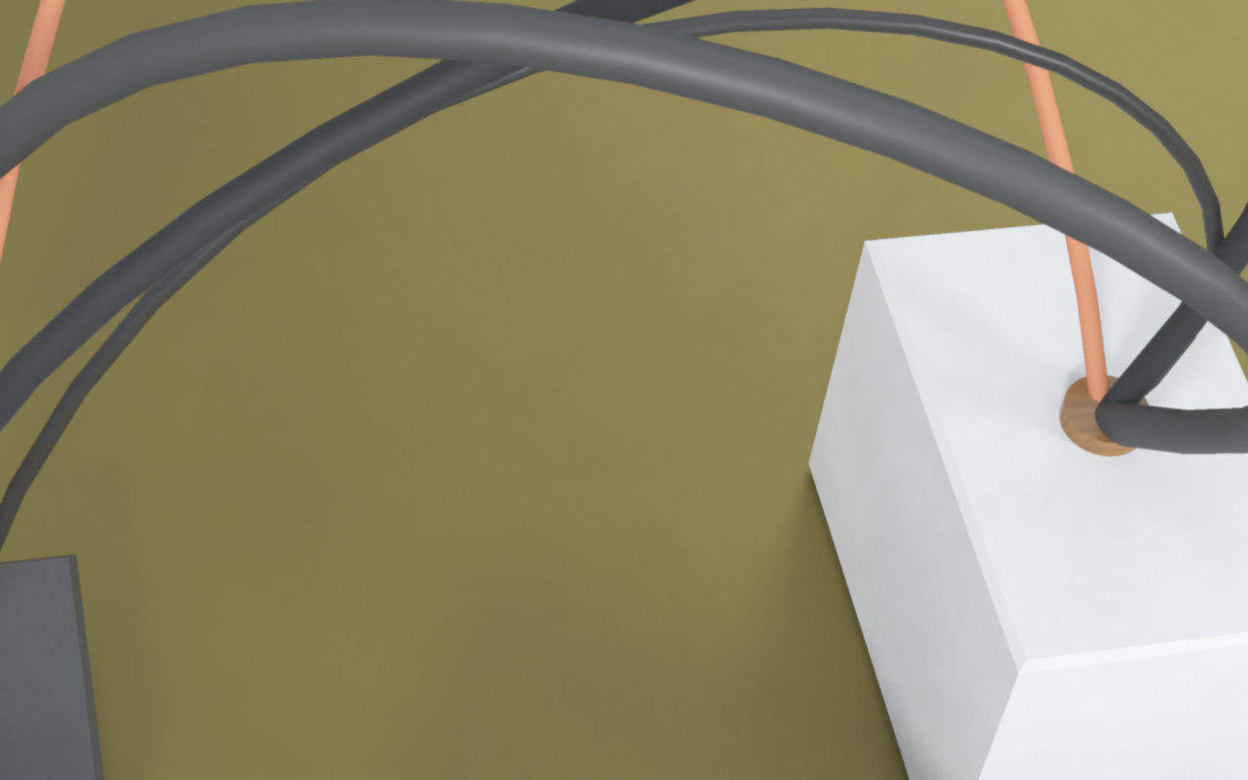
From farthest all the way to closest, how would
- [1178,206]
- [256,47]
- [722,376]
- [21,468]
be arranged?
1. [1178,206]
2. [722,376]
3. [21,468]
4. [256,47]

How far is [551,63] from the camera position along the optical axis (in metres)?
0.485

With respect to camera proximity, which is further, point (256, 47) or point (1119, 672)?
point (1119, 672)

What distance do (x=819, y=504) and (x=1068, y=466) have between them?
11.5 centimetres

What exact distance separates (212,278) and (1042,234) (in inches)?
9.13

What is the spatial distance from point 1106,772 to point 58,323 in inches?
10.95

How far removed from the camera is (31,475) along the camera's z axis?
61.4 cm

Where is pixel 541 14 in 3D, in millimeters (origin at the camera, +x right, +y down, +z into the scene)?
(-14, -62, 485)

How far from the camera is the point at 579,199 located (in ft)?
2.747

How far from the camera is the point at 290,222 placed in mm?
820

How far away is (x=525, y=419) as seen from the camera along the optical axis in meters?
0.784

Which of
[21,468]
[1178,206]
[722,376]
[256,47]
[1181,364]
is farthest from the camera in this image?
[1178,206]

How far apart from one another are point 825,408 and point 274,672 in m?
0.158

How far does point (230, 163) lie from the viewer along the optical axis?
83.2 centimetres

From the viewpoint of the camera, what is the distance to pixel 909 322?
0.696m

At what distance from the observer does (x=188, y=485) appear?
0.758 metres

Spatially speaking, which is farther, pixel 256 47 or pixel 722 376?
pixel 722 376

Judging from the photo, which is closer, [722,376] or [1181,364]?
[1181,364]

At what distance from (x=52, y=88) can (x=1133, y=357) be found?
288 mm

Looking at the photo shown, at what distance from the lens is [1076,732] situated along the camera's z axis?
663 mm

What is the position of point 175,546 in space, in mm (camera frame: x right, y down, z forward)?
(-114, 40, 746)

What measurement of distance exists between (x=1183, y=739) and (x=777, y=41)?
293mm

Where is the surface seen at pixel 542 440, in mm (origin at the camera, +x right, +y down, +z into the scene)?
(-22, 13, 780)
